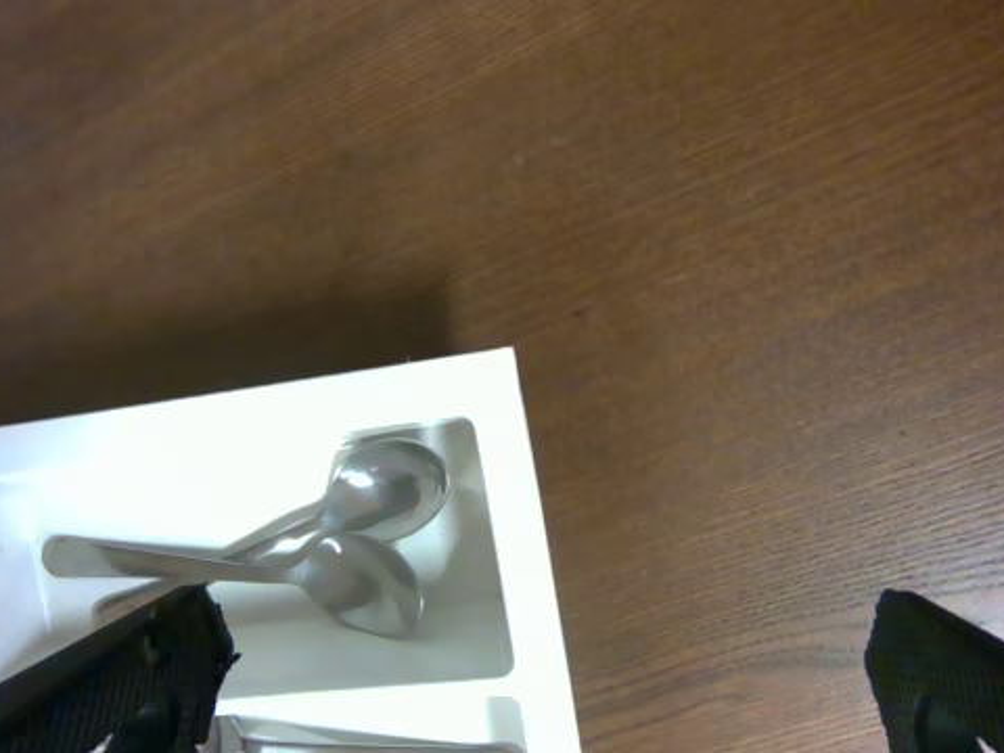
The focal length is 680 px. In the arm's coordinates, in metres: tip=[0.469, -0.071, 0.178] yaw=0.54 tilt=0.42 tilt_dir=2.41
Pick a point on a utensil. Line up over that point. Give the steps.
Utensil: pixel (385, 494)
Going straight down, the gripper lands at: (601, 448)
Error right in the picture ≈ -0.084 m
Error up in the picture ≈ -0.018 m
Picture right, in the arm's axes = (cos(yaw), sin(yaw)) = (cos(0.54), sin(0.54)) = (0.858, 0.514)
Picture up, in the arm's axes = (-sin(yaw), cos(yaw)) = (-0.514, 0.858)
Move = error right · picture right + error up · picture up = -0.084 · (0.858, 0.514) + (-0.018) · (-0.514, 0.858) = (-0.063, -0.059) m
New position = tip + move = (0.469, -0.071) + (-0.063, -0.059) = (0.406, -0.130) m
Length of the move = √((-0.063)² + (-0.059)²) = 0.086 m
Lined up already (within 0.02 m)? 0.086 ≥ 0.02, so no
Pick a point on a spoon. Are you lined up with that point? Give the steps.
Spoon: pixel (352, 574)
Going straight down, the gripper lands at: (601, 448)
Error right in the picture ≈ -0.099 m
Error up in the picture ≈ -0.051 m
Picture right, in the arm's axes = (cos(yaw), sin(yaw)) = (cos(0.54), sin(0.54)) = (0.858, 0.514)
Picture up, in the arm's axes = (-sin(yaw), cos(yaw)) = (-0.514, 0.858)
Move = error right · picture right + error up · picture up = -0.099 · (0.858, 0.514) + (-0.051) · (-0.514, 0.858) = (-0.059, -0.095) m
New position = tip + move = (0.469, -0.071) + (-0.059, -0.095) = (0.410, -0.166) m
Length of the move = √((-0.059)² + (-0.095)²) = 0.112 m
Lined up (within 0.02 m)? 0.112 ≥ 0.02, so no
